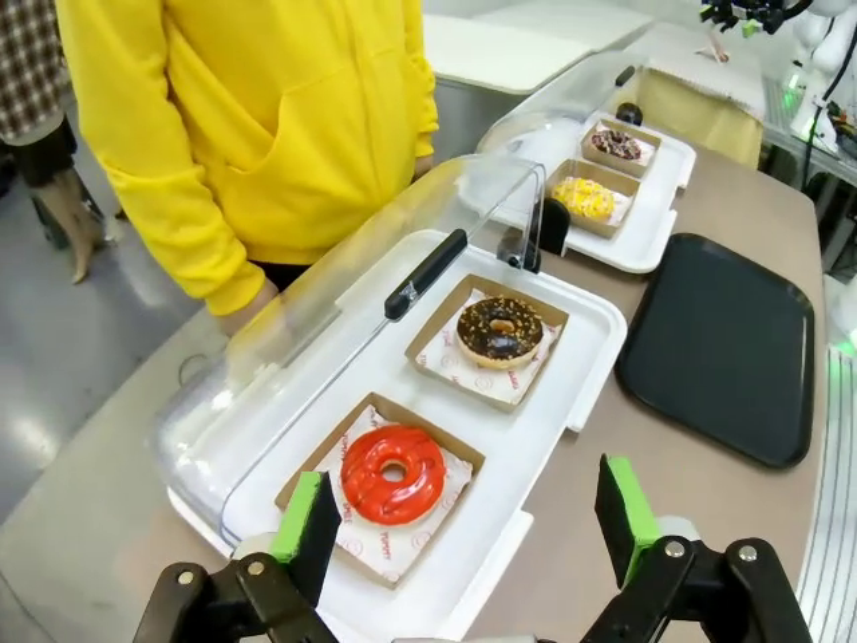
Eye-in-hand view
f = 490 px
Estimate where the red-iced donut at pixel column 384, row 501 is relative to the camera in 3D, returning x, y, z in mm with axes x right, y down, z forward.
Answer:
(-36, 142, 382)
Taking the camera as the origin, where is the bright yellow hoodie? Express it as x, y, z in mm along x right, y down, z forward.
Answer:
(-192, -217, 470)
